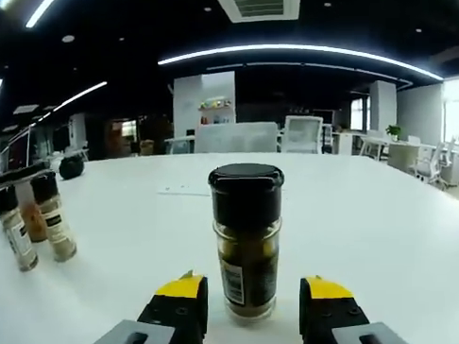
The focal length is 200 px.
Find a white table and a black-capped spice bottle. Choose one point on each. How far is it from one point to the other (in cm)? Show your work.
White table: pixel (399, 241), depth ~ 20.5 cm
Black-capped spice bottle: pixel (246, 241), depth ~ 9.7 cm
Difference across the image ~ 20.5 cm
Depth difference = 20.5 - 9.7 = 10.8 cm
Total distance = sqrt(difference across the image**2 + depth difference**2) = sqrt(20.5**2 + 10.8**2) = 23.2 cm
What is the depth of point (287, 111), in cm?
501.0
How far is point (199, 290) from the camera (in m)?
0.084
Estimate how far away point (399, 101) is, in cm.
449.0
